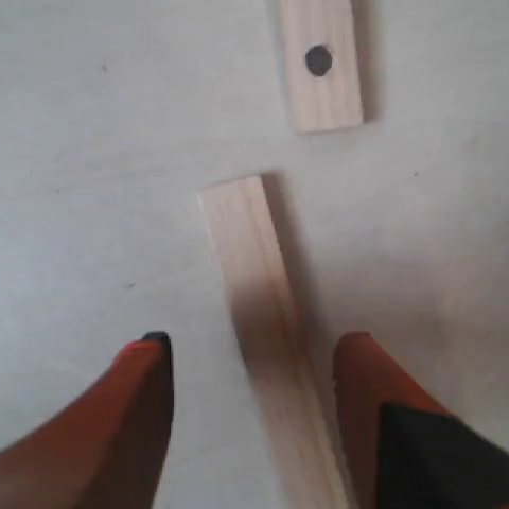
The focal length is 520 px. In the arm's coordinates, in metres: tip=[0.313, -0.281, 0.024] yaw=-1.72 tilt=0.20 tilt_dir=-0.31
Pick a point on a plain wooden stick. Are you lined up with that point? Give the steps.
Plain wooden stick: pixel (260, 318)
Spot straight below the gripper: (256, 336)
Error right in the image ≈ 0.001 m
Error up in the image ≈ 0.004 m
Image right, in the arm's axes = (cos(yaw), sin(yaw)) = (cos(-1.72), sin(-1.72)) = (-0.149, -0.989)
Image up, in the arm's axes = (-sin(yaw), cos(yaw)) = (0.989, -0.149)
Move = error right × image right + error up × image up = 0.001 × (-0.149, -0.989) + 0.004 × (0.989, -0.149) = (0.004, -0.002) m
Target = tip + move = (0.313, -0.281) + (0.004, -0.002) = (0.317, -0.283) m
Length of the move = √(0.004² + (-0.002)²) = 0.004 m
Lined up (within 0.02 m)? 0.004 < 0.02, so yes
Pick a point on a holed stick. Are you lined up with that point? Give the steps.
Holed stick: pixel (320, 64)
Spot straight below the gripper: (256, 336)
Error right in the image ≈ 0.016 m
Error up in the image ≈ 0.070 m
Image right, in the arm's axes = (cos(yaw), sin(yaw)) = (cos(-1.72), sin(-1.72)) = (-0.149, -0.989)
Image up, in the arm's axes = (-sin(yaw), cos(yaw)) = (0.989, -0.149)
Move = error right × image right + error up × image up = 0.016 × (-0.149, -0.989) + 0.070 × (0.989, -0.149) = (0.067, -0.026) m
Target = tip + move = (0.313, -0.281) + (0.067, -0.026) = (0.380, -0.307) m
Length of the move = √(0.067² + (-0.026)²) = 0.072 m
Lined up (within 0.02 m)? 0.072 ≥ 0.02, so no
